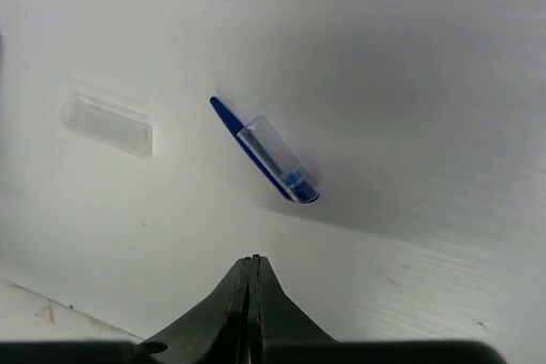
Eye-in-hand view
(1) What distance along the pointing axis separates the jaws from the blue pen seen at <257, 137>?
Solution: 3.6cm
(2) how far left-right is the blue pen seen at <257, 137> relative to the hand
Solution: right 0.2cm
